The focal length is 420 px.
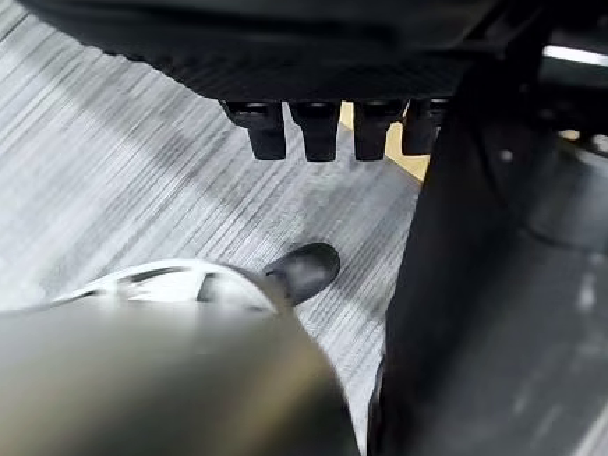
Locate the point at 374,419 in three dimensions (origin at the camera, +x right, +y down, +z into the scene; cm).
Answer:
(1.6, 4.2, 9.3)

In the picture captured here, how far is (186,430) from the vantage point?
8.5 centimetres

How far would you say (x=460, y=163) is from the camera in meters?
0.055

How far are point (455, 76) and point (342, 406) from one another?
0.284ft

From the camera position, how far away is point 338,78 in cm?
7.9

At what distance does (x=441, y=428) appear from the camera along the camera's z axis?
6.9 cm

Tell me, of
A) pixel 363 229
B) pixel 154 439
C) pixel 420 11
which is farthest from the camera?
pixel 363 229

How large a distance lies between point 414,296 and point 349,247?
0.557 m

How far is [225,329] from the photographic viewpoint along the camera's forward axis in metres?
0.120

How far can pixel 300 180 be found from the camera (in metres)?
0.634

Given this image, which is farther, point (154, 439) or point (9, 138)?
point (9, 138)

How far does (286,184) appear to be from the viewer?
0.634m

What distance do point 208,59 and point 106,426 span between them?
68 millimetres

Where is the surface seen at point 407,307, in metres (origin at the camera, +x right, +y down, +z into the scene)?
(0.018, 0.013, 0.071)

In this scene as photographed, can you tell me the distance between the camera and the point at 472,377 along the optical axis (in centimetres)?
6.0

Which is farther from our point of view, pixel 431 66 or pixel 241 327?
pixel 241 327

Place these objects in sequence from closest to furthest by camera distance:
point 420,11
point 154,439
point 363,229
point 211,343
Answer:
point 420,11 < point 154,439 < point 211,343 < point 363,229

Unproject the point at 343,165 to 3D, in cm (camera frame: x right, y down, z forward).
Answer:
(6.2, -9.7, 63.6)

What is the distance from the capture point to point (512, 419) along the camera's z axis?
62 mm

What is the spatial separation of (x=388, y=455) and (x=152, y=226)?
59.1 cm

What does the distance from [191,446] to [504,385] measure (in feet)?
0.185

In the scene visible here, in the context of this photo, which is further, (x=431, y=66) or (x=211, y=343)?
(x=211, y=343)
